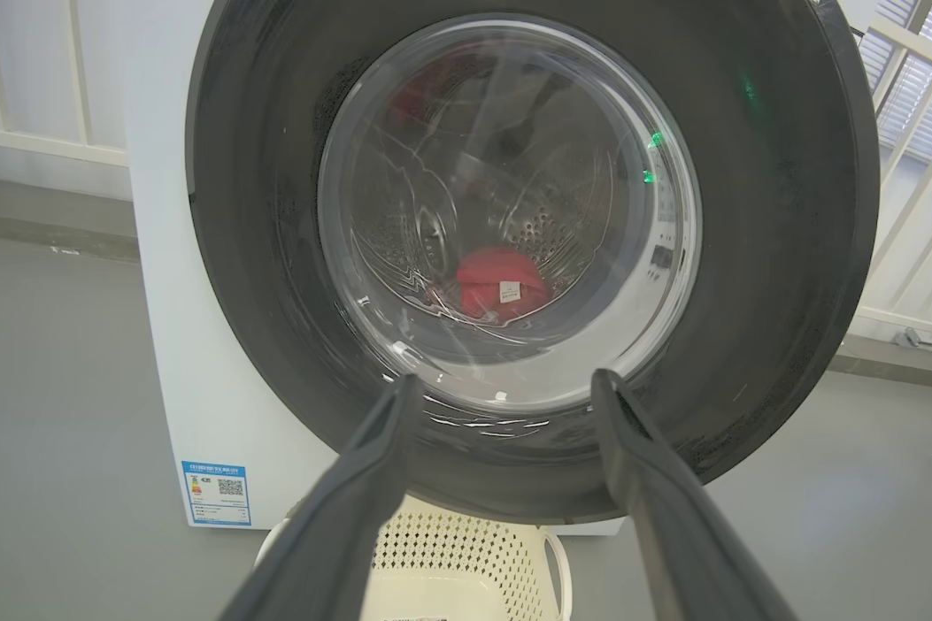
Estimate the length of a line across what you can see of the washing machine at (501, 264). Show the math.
Actual span ≈ 50.8 cm
Endpoints: (142, 264), (867, 264)
Span in the image = 867 - 142 = 725 px
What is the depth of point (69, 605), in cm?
39.4
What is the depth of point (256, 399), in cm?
41.2
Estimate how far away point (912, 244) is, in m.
1.229
